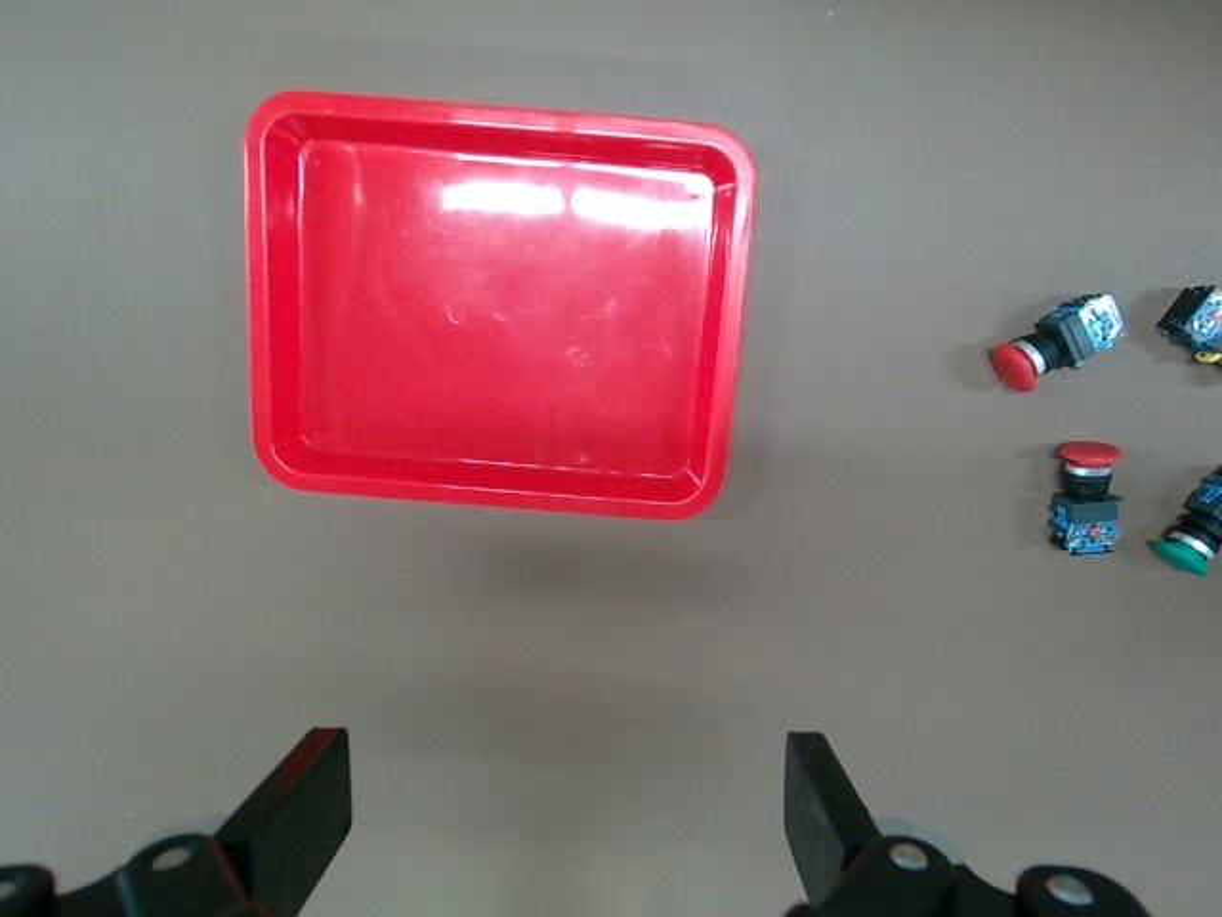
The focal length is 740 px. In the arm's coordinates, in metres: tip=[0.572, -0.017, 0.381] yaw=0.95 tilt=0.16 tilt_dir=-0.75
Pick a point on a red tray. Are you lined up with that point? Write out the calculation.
Red tray: pixel (499, 291)
Where the gripper would land: (613, 422)
Error right in the image ≈ -0.078 m
Error up in the image ≈ 0.094 m
Image right, in the arm's axes = (cos(yaw), sin(yaw)) = (cos(0.95), sin(0.95)) = (0.582, 0.813)
Image up, in the arm's axes = (-sin(yaw), cos(yaw)) = (-0.813, 0.582)
Move = error right · image right + error up · image up = -0.078 · (0.582, 0.813) + 0.094 · (-0.813, 0.582) = (-0.122, -0.009) m
Target = tip + move = (0.572, -0.017) + (-0.122, -0.009) = (0.450, -0.026) m
Distance to move = √((-0.122)² + (-0.009)²) = 0.122 m
Lined up (within 0.02 m)? 0.122 ≥ 0.02, so no
